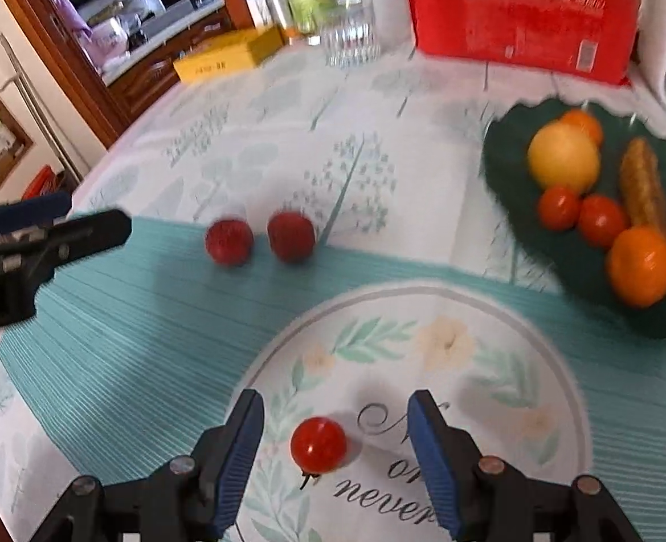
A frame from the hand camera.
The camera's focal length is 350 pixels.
Verify: the surface at (x=257, y=163) has smaller depth from the camera than the dark green leaf-shaped dish at (x=499, y=165).
Answer: Nope
How far is the dark green leaf-shaped dish at (x=499, y=165) from the white floral plate at (x=448, y=348)? Reply in plain English.
Answer: The estimated distance from the white floral plate at (x=448, y=348) to the dark green leaf-shaped dish at (x=499, y=165) is 131 mm.
Estimate how far from the lens the surface at (x=201, y=173) is. Reply in plain English.
Answer: Along the camera's viewing axis, the surface at (x=201, y=173) is 330 mm out.
